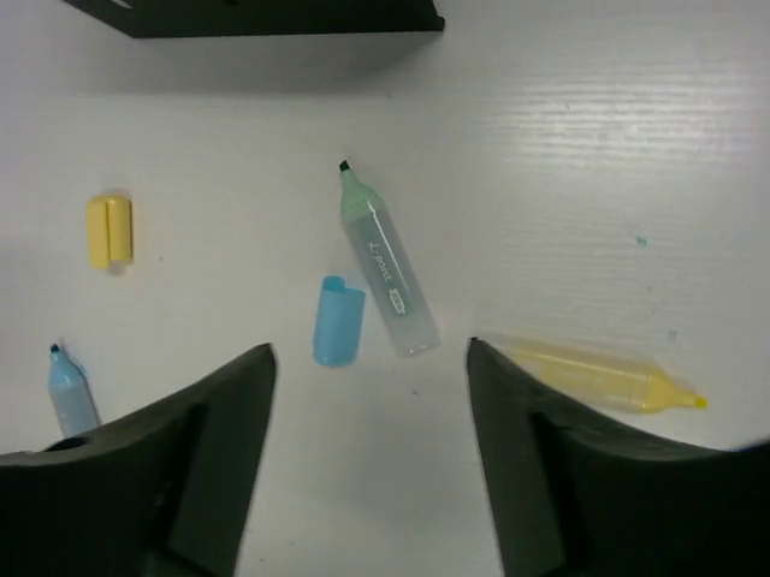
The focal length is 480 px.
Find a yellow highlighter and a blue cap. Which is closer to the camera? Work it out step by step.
Yellow highlighter: at (619, 384), depth ≈ 21.5 cm
Blue cap: at (341, 303), depth ≈ 24.1 cm
Compare the depths: 21.5 < 24.1
Closer: yellow highlighter
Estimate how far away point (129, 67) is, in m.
0.282
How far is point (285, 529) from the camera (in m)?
0.282
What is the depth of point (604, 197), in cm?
21.9
